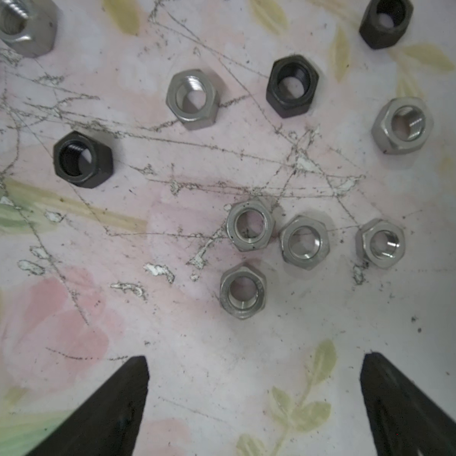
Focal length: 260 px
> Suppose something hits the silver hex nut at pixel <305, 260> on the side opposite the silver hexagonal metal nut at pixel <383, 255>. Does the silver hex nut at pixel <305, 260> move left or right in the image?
right
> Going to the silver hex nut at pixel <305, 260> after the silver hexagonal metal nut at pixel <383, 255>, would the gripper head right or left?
left
